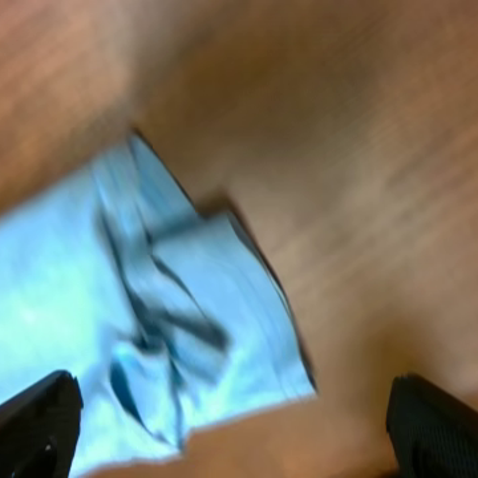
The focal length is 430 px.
Input: With a tolerance of 0.05 m, is the gripper pointed at the blue fabric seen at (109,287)?
Output: nope
Input: find the forward offset of the blue fabric from the fingertips along the gripper's axis
Output: The approach-axis offset between the TCP and the blue fabric is 0.108 m.
